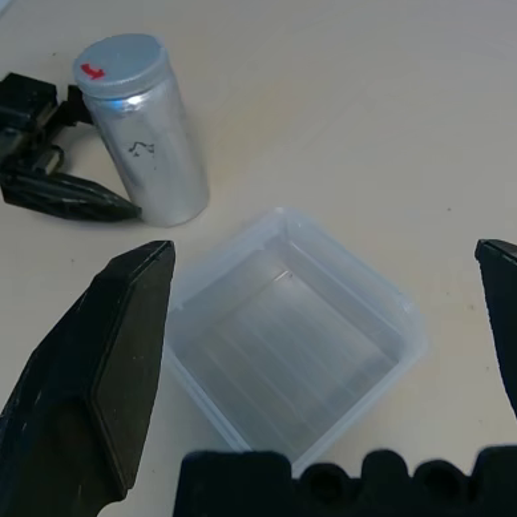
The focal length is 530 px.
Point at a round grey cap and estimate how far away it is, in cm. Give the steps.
Position in the image: (122, 65)
Edges: (74, 78), (167, 54)
Span in pixels = √((167 - 74)² + (78 - 54)²) = 96 px
Real span ≈ 5.1 cm
Depth = focal length × real span / span in pixels = 530 × 5.1 / 96 = 28.2 cm
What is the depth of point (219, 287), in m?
0.30
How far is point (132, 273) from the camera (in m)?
0.10
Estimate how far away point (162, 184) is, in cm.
33.2
